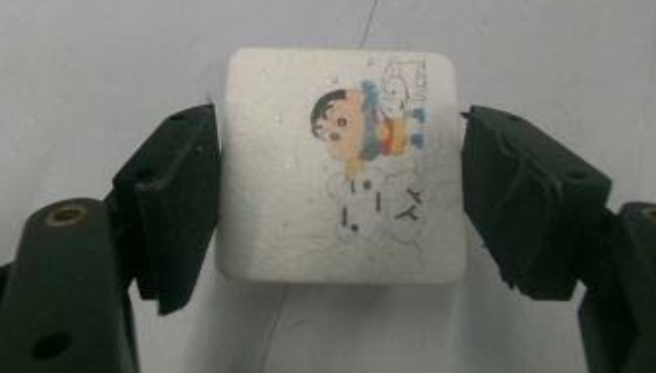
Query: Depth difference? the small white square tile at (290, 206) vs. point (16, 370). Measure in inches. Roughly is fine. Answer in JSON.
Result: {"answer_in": 2}
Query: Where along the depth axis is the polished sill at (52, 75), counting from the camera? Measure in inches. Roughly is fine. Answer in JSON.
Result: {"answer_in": null}
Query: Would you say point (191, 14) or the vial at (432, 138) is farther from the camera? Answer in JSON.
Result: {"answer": null}
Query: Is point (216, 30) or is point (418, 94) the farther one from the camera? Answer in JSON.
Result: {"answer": "point (216, 30)"}
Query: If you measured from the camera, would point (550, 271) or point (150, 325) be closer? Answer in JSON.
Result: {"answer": "point (550, 271)"}
